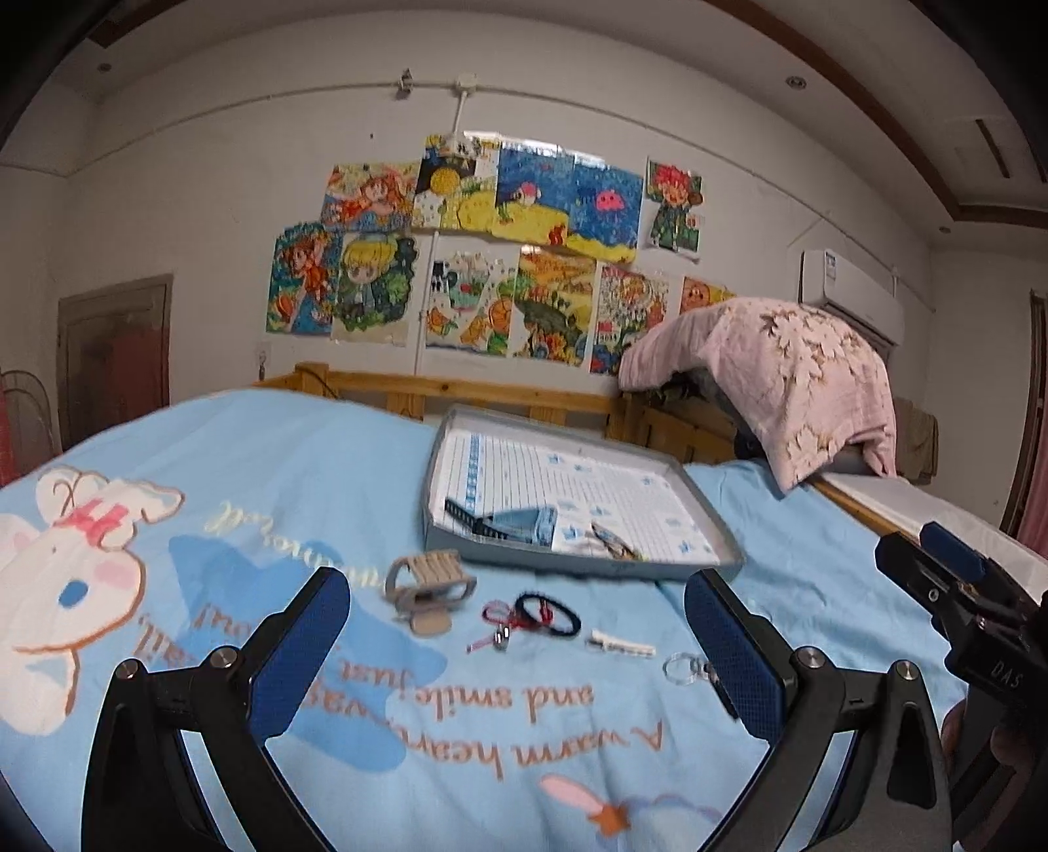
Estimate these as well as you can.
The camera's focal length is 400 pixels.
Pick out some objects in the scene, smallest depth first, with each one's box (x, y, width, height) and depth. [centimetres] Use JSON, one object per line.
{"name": "metal key ring", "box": [662, 652, 46, 34], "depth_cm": 25.7}
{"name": "beige hair claw clip", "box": [384, 550, 93, 87], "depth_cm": 26.7}
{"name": "gray storage box lid", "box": [422, 406, 321, 175], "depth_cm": 53.5}
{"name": "pink floral cloth", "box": [619, 298, 277, 194], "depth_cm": 57.3}
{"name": "colorful children's drawing", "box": [320, 162, 99, 70], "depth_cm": 103.9}
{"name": "colorful children's drawing", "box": [412, 134, 88, 97], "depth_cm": 106.8}
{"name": "colorful children's drawing", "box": [267, 222, 74, 114], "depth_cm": 109.8}
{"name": "colorful children's drawing", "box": [491, 140, 84, 106], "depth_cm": 111.2}
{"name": "colorful children's drawing", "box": [333, 234, 85, 111], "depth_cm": 112.0}
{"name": "colorful children's drawing", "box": [566, 159, 77, 104], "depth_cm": 115.8}
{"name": "colorful children's drawing", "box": [646, 161, 57, 95], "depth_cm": 119.9}
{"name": "colorful children's drawing", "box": [426, 252, 90, 104], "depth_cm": 119.9}
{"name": "colorful children's drawing", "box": [511, 246, 85, 120], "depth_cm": 122.8}
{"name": "colorful children's drawing", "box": [590, 265, 78, 109], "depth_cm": 127.2}
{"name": "colorful children's drawing", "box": [680, 277, 55, 36], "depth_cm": 128.9}

